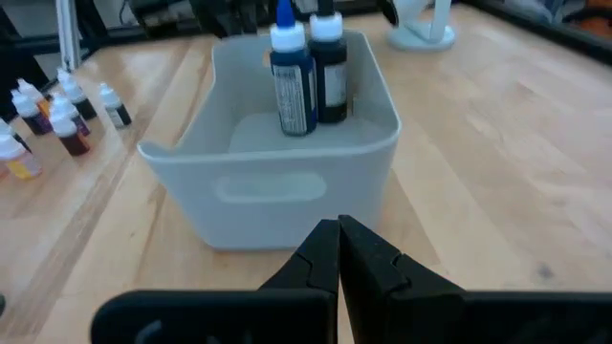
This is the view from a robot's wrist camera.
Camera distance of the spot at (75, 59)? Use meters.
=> I'd say 0.515 m.
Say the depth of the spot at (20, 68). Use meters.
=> I'd estimate 0.604 m.
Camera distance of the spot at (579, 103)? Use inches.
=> About 12.1 in from the camera.
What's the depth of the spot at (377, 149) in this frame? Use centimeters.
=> The camera is 14.6 cm from the spot at (377, 149).
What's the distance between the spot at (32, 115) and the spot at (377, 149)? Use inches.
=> 15.3 in
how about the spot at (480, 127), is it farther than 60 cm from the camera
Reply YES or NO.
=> NO
